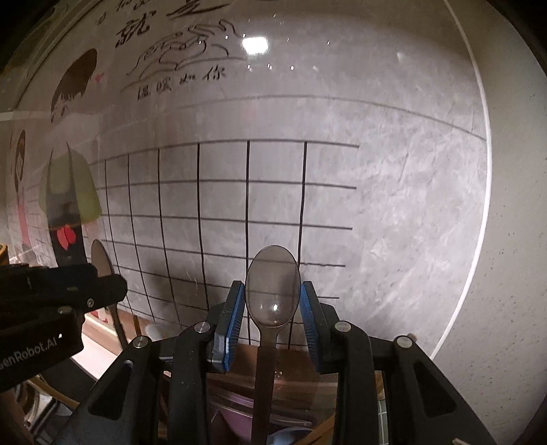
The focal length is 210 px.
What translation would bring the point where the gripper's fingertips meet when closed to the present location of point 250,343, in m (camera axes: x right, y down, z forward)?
(-0.024, 0.077, 0.066)

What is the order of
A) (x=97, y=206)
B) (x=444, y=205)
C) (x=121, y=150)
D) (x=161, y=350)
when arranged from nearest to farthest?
(x=161, y=350)
(x=444, y=205)
(x=121, y=150)
(x=97, y=206)

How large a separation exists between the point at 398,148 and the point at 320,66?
84mm

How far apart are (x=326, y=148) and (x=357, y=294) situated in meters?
0.119

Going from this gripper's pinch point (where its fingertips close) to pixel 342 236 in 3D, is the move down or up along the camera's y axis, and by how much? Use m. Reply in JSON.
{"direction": "up", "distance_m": 0.034}

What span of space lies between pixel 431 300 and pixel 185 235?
0.241 meters

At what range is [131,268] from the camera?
0.193 metres

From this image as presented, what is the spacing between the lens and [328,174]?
5.54 inches

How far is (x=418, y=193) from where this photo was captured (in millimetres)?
133

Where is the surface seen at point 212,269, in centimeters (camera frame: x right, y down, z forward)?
(-5.2, 3.2, 17.6)

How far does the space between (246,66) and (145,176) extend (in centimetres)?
12.7

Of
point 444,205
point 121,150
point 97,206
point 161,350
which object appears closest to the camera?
point 161,350

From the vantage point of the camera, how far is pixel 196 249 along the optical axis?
172 millimetres

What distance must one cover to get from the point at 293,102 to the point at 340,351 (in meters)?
0.151

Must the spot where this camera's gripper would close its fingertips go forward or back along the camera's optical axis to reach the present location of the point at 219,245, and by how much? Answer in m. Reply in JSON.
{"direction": "forward", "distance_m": 0.039}

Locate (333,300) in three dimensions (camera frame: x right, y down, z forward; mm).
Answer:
(52, 58, 168)

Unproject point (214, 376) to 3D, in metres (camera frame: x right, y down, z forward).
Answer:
(-0.074, 0.184, 0.217)

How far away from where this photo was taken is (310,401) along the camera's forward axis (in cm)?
20.1

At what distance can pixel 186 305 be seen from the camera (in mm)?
193

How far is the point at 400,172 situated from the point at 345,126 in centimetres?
5.4

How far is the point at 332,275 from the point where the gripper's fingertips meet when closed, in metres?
0.057

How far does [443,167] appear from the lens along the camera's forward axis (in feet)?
0.401

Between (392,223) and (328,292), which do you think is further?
(328,292)

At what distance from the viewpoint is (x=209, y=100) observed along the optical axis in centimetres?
13.6

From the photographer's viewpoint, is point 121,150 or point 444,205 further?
point 121,150

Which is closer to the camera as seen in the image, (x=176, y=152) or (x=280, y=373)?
(x=176, y=152)

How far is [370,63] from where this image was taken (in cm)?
10.9
